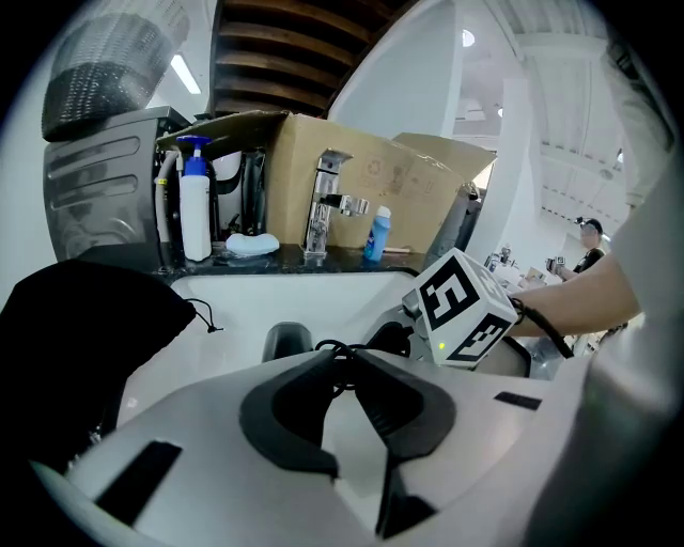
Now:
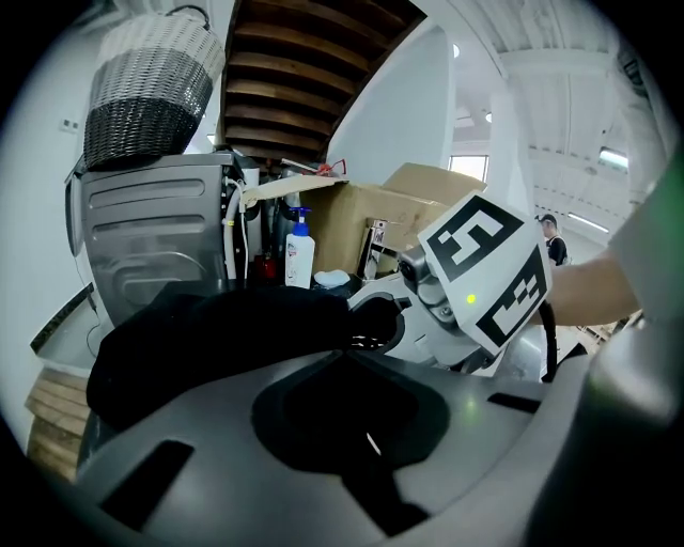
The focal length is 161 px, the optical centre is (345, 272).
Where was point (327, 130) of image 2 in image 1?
[323, 104]
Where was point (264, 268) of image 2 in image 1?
hidden
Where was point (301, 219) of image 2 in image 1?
[197, 152]
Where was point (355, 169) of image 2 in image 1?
hidden
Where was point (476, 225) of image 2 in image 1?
moved
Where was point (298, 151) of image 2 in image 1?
hidden
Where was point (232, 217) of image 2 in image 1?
[165, 175]
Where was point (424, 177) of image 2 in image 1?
[421, 146]
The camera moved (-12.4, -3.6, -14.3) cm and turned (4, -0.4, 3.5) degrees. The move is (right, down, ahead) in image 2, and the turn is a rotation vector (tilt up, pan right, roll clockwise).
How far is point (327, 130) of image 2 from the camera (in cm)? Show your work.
Same point in image 1: (323, 104)
Lens distortion: too large to triangulate
Depth ≈ 151.5 cm
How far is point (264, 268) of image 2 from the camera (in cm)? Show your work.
Same point in image 1: hidden, so can't triangulate
Depth ≈ 84.2 cm
